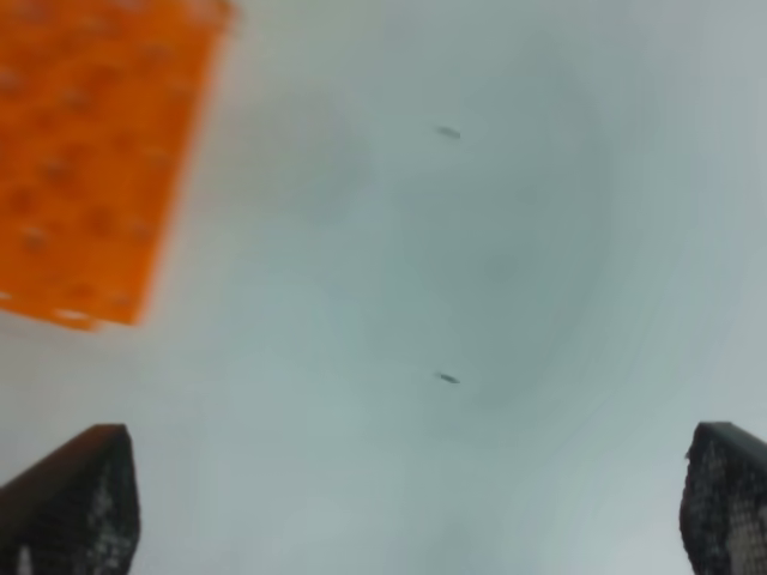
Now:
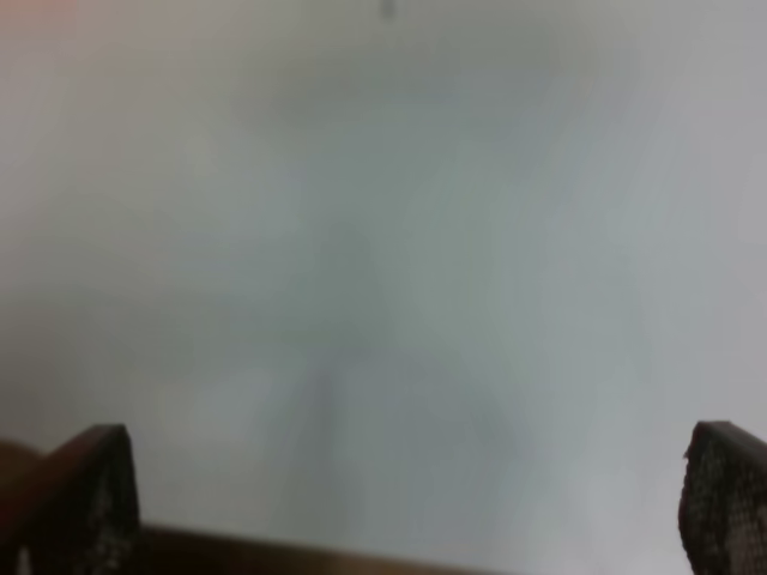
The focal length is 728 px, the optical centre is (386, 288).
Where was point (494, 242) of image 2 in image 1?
out of view
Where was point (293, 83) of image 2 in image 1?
[384, 484]
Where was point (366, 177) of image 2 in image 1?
out of view
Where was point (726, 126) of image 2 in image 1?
out of view
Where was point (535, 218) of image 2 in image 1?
out of view
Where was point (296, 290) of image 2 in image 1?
out of view
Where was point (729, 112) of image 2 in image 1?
out of view
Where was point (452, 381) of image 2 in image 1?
out of view
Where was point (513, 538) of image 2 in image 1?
out of view
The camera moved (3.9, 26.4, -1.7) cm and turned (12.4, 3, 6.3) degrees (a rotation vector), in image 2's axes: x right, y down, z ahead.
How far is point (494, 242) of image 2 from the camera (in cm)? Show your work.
Match in image 1: out of view, so can't triangulate
Estimated depth ≈ 32.6 cm
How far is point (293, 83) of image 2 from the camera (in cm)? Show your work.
Match in image 1: (384, 484)
Lens distortion: small
Without the rotation = (384, 484) rotated by (-12.4, -3, -6.3) degrees = (377, 668)
Disparity in y = 668 − 83 = 585 px
Pixels from centre = 668 − 288 = 380 px
Depth = (focal length × move down − pixels from centre × move ahead) / disparity = (728 × 26.4 − 380 × (-1.7)) / 585 = (19219.2 − (-646)) / 585 = 19865.2 / 585 = 34.0 cm
